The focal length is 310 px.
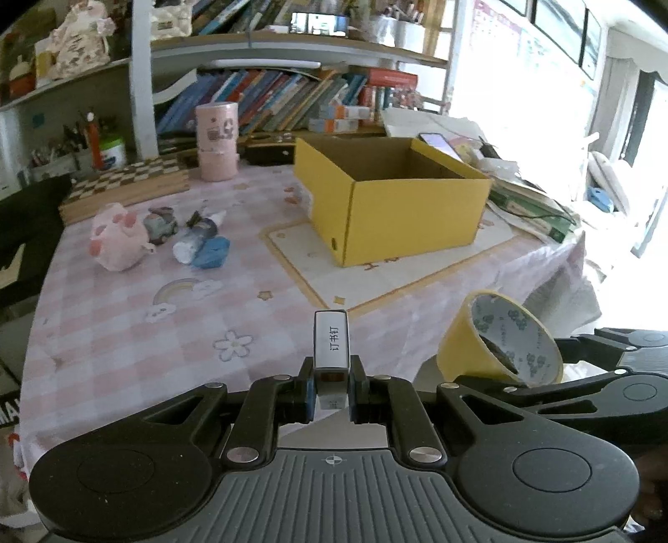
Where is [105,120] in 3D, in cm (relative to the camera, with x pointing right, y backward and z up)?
(-66.1, -61.6, 48.0)

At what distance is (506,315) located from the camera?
0.694 ft

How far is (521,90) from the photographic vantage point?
1.43 meters

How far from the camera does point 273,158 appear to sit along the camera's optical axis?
0.67m

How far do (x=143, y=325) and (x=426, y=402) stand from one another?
31.5 centimetres

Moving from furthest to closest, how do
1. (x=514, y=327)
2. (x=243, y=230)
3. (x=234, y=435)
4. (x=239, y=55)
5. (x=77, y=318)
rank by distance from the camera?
(x=239, y=55) → (x=243, y=230) → (x=77, y=318) → (x=514, y=327) → (x=234, y=435)

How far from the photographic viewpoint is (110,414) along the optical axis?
0.21 m

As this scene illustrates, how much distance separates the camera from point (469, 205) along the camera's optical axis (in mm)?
416

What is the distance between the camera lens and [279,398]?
0.09 m

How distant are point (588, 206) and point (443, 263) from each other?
236.5cm

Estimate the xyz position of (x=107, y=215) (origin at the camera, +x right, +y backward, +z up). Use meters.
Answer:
(-0.308, -0.331, 0.097)

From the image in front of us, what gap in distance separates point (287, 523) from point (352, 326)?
286 millimetres

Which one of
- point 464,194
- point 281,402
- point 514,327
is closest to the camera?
point 281,402

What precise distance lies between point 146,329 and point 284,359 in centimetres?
15.6

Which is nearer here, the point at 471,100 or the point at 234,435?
the point at 234,435

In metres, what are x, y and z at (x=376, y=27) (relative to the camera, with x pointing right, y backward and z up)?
(0.113, -0.632, 0.717)

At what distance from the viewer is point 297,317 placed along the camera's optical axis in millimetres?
327

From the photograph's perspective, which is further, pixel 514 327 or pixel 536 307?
pixel 536 307

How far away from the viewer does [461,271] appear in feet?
1.37

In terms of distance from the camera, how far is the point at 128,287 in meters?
0.34

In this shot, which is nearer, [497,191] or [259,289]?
[259,289]

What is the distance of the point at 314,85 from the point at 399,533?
0.95m

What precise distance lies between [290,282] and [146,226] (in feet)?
0.77
